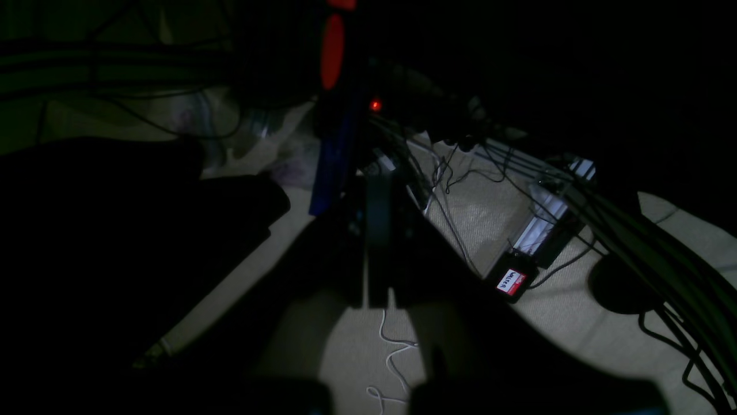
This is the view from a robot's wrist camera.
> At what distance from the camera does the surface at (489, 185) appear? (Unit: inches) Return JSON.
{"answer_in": 35}
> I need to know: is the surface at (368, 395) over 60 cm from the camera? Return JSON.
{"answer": true}
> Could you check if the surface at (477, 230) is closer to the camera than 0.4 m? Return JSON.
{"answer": false}
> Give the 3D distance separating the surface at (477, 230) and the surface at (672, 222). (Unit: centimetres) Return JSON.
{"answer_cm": 53}
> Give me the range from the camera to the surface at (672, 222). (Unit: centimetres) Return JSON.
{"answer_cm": 86}
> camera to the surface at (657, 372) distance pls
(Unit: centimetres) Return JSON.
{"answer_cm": 103}
